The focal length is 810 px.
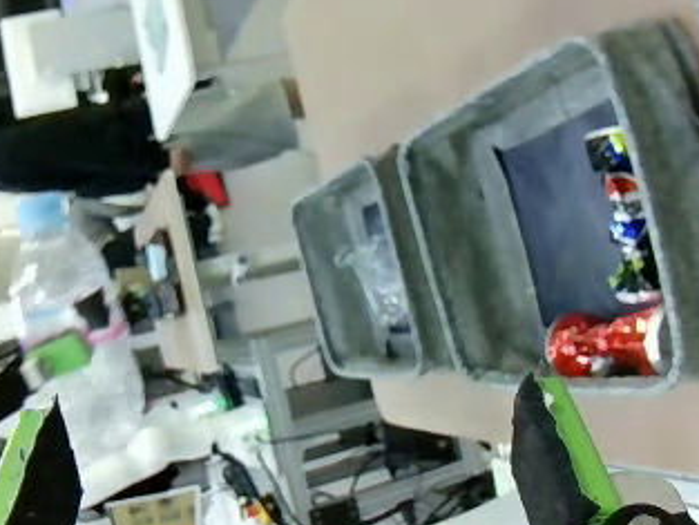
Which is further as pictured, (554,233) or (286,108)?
(286,108)

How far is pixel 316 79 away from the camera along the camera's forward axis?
108.0 cm

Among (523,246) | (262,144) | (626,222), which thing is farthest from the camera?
(262,144)

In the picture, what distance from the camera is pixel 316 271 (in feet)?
3.341

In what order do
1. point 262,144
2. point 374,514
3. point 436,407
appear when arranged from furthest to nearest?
point 262,144 → point 374,514 → point 436,407

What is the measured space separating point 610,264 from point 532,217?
0.316 ft

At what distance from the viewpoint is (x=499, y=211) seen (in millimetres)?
709

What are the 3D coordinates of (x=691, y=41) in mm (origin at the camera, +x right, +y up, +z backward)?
(216, 133, -468)

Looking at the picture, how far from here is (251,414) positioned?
7.920ft

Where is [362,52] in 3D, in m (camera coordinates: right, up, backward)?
(0.018, 0.241, -0.922)

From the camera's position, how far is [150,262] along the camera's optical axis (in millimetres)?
2547

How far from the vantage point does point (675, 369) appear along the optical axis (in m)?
0.444

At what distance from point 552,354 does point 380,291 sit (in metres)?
0.357

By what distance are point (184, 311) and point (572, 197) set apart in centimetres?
199.2

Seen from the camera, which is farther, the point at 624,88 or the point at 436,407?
the point at 436,407

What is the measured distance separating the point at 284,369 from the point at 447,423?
5.685ft

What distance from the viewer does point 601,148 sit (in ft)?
1.669

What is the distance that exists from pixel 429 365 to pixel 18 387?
0.398 m

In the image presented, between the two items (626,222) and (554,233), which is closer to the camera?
(626,222)

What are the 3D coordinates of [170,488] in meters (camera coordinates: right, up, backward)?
(-0.681, -0.890, -3.065)

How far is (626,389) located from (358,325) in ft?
1.830

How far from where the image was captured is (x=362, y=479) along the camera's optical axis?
2.745m

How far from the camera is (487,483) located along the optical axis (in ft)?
9.250
